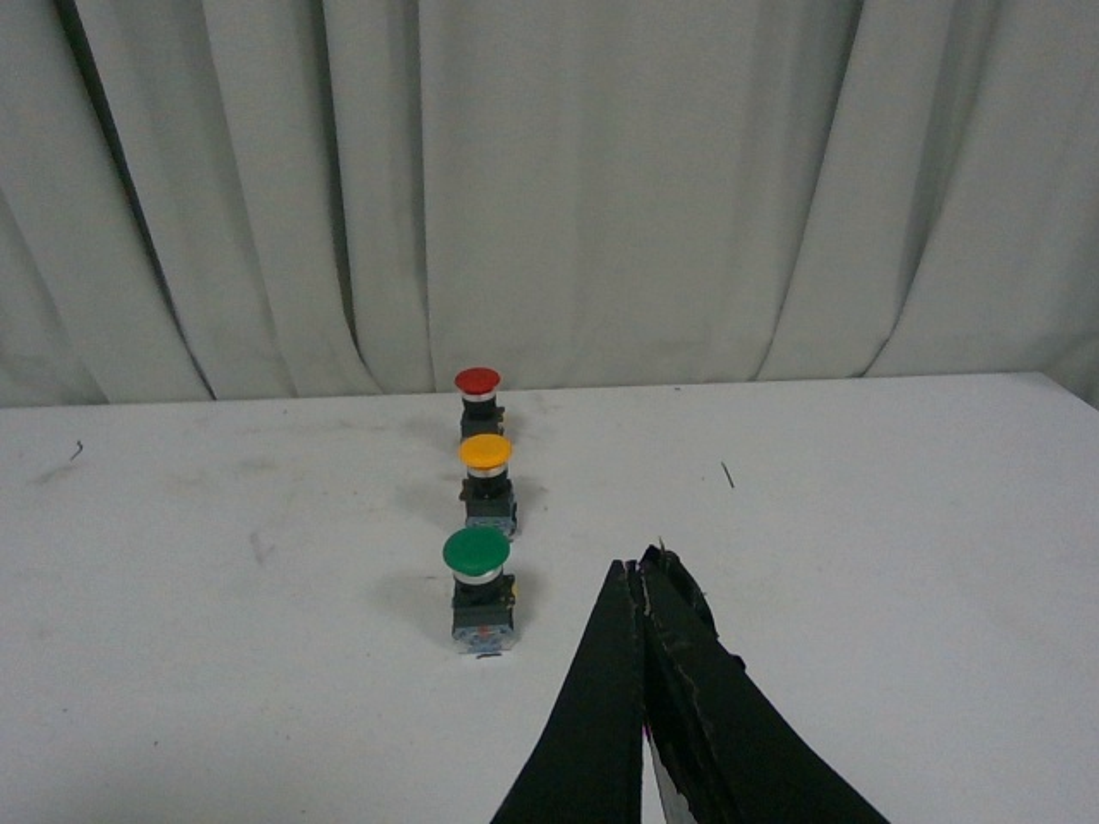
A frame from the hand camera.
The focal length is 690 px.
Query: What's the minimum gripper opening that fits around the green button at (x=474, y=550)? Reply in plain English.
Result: roughly 0.037 m
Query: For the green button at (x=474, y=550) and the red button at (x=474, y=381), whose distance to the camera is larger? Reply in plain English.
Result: the red button
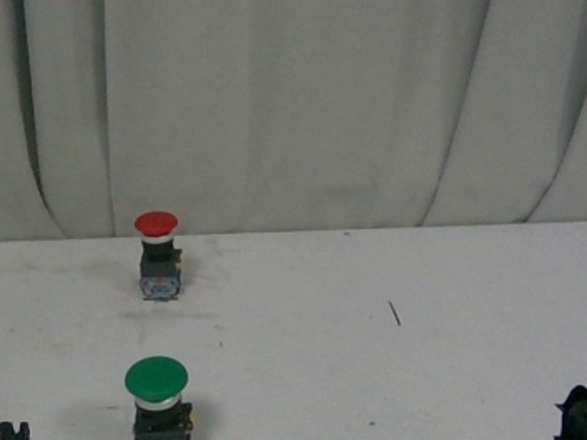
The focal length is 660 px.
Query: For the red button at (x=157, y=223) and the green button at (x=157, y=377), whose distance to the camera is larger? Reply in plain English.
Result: the red button
